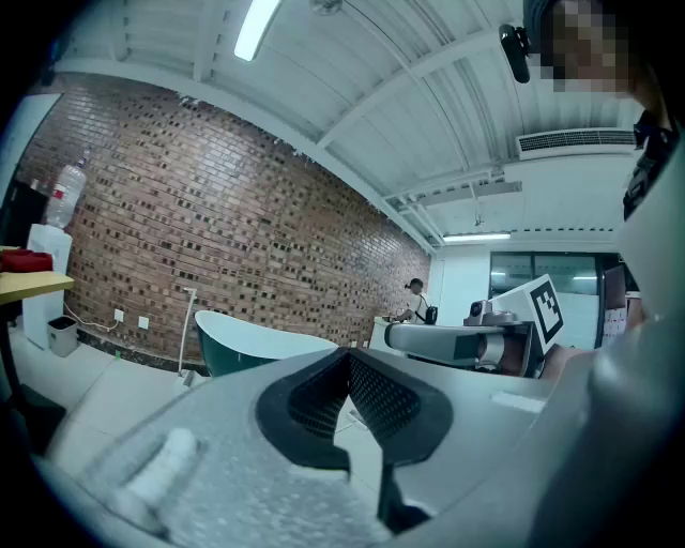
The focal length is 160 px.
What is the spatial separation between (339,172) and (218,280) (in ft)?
5.87

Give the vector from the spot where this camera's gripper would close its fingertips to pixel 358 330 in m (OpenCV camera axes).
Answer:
(0.179, 0.791, 2.061)

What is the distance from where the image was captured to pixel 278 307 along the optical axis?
4.822ft

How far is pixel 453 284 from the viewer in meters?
3.19

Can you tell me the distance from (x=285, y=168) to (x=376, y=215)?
1.41m

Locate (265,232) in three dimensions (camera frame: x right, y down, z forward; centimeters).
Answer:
(-71.6, -33.9, 136.9)

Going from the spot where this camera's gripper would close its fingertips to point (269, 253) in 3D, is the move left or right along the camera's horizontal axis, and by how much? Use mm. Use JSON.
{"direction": "left", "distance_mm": 698}

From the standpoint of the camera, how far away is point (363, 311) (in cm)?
221.7

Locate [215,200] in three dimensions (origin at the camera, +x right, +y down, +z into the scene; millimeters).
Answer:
(-1065, -573, 1066)

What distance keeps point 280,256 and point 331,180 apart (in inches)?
42.83

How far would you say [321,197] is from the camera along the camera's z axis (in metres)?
1.72

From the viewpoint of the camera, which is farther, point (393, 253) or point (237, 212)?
point (393, 253)

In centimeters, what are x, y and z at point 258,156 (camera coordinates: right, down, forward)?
(-81.7, -107.6, 124.3)

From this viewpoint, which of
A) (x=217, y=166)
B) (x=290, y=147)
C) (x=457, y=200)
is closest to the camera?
(x=217, y=166)

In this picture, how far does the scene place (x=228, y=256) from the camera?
3.847ft

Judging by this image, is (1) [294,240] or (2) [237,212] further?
(1) [294,240]

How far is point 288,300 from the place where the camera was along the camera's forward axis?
60.25 inches

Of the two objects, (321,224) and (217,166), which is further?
(321,224)

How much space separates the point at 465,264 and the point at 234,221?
4.07m

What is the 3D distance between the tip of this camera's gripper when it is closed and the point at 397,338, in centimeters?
3.5

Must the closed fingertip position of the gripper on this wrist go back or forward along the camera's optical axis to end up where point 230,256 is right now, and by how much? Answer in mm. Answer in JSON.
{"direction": "forward", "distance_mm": 1075}

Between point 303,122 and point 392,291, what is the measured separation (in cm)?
272.5

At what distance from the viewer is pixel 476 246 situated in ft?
9.76

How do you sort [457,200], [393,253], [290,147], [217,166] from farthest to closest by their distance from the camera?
[393,253] > [457,200] > [290,147] > [217,166]

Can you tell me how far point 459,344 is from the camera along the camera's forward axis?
0.10 metres

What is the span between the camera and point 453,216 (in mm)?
2570

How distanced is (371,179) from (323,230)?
1230 mm
